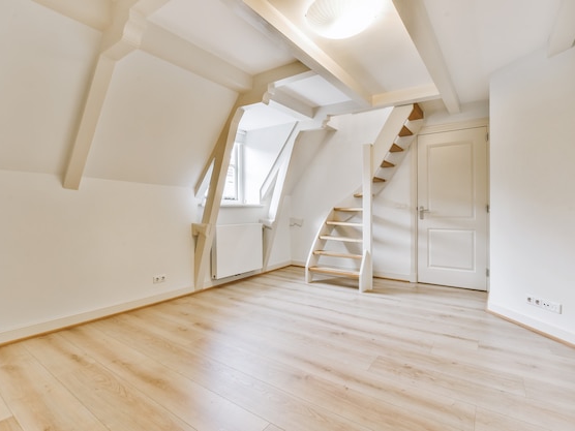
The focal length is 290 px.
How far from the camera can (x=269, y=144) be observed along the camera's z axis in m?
4.42

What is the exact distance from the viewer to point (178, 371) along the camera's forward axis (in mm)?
1809

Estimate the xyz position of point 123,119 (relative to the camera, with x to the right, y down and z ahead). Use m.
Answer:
(-1.36, -0.80, 2.42)

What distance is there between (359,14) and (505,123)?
5.97 feet

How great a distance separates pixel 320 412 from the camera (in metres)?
1.44

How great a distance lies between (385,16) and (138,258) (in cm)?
296

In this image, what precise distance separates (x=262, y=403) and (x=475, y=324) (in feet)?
6.62

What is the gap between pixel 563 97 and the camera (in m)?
2.18

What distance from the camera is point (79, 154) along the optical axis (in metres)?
2.31

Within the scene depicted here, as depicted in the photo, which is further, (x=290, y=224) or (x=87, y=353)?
(x=290, y=224)

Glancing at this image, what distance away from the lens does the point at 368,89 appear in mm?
3193

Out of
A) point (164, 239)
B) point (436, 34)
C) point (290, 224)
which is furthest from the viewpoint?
point (290, 224)

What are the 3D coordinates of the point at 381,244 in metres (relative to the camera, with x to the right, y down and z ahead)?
(1.34, 0.41, 4.18)

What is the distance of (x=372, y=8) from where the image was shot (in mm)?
1658

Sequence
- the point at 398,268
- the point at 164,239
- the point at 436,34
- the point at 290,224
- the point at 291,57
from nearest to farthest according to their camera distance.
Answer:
the point at 436,34 → the point at 291,57 → the point at 164,239 → the point at 398,268 → the point at 290,224

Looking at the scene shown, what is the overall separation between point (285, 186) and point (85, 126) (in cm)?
266

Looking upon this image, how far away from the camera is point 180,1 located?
70.9 inches

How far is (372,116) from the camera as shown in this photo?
4176mm

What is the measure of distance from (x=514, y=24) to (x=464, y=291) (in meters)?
2.73

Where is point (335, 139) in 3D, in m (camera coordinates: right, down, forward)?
(0.75, -1.19, 4.54)

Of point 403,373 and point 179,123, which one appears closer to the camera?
point 403,373

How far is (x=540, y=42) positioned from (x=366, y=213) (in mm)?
2122

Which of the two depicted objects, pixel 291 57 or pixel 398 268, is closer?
pixel 291 57
